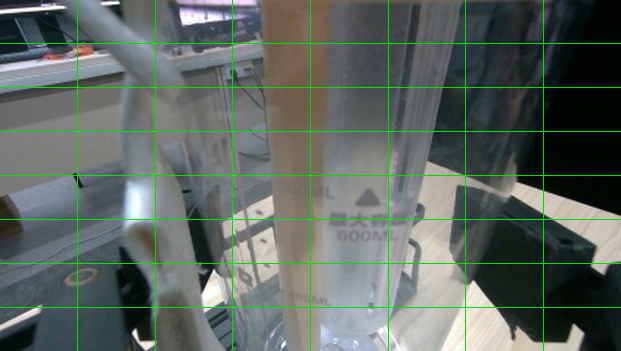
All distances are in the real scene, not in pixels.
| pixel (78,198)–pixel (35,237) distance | 1.1 feet |
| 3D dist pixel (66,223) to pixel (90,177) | 1.6 feet |
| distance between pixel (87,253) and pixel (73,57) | 2.7 feet |
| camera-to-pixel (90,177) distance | 6.4 feet |
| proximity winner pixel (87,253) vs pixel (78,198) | pixel (87,253) |
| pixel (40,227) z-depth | 5.1 feet |
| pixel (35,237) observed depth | 4.9 feet |
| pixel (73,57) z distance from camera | 4.0 feet |
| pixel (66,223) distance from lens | 5.2 feet |
